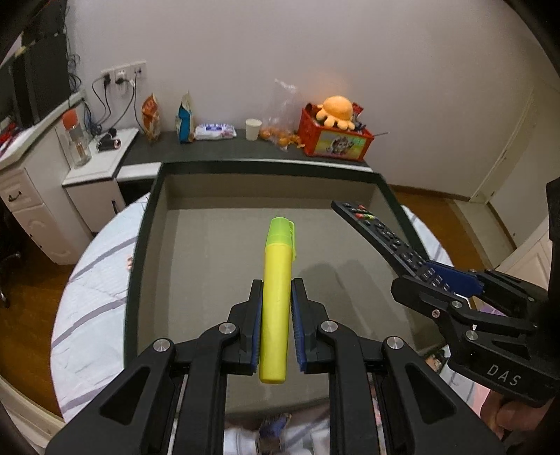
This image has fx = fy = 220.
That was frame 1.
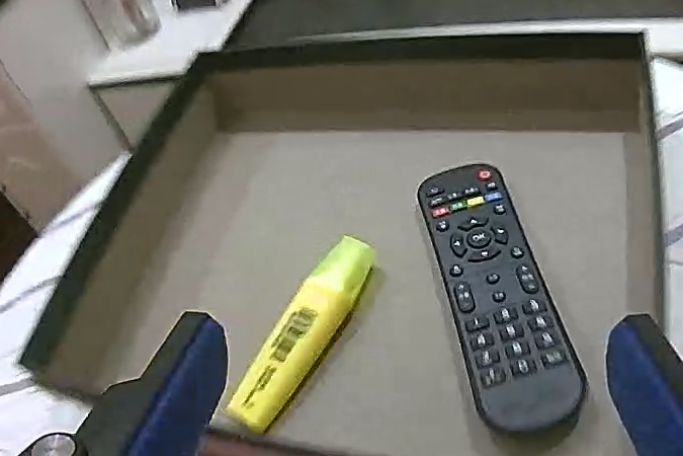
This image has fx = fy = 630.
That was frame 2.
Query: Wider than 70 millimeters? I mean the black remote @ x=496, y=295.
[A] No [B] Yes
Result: A
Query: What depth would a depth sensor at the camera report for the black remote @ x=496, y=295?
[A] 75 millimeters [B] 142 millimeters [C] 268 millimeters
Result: C
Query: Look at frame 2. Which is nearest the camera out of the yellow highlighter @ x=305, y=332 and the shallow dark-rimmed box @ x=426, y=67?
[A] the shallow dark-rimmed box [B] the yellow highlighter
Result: B
